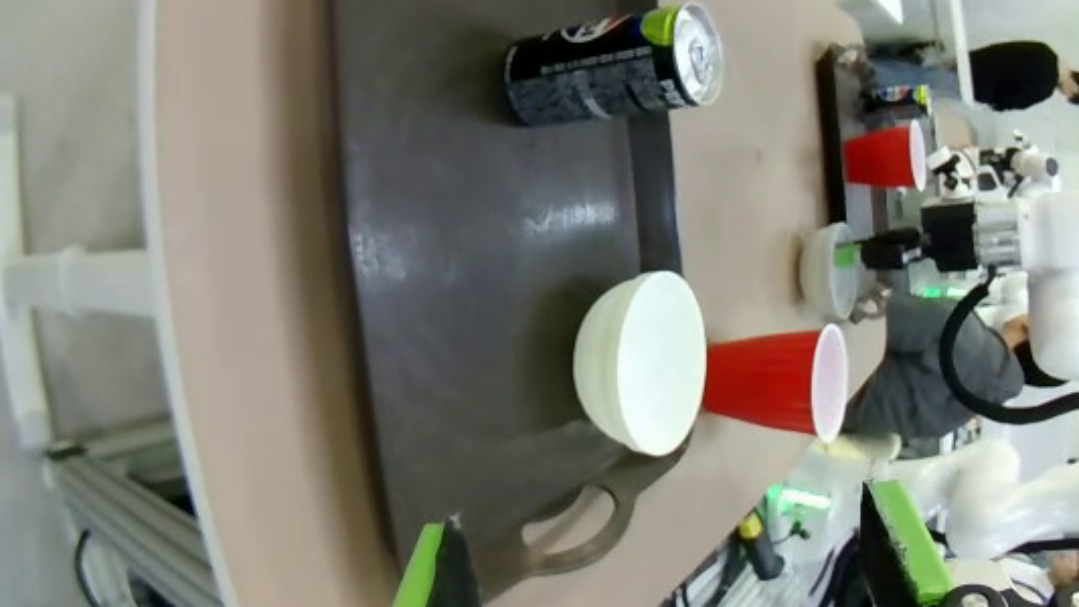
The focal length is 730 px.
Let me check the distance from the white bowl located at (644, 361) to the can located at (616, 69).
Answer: Roughly 170 mm
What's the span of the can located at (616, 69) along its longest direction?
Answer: Roughly 120 mm
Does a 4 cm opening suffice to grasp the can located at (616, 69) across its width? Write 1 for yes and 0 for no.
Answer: 0
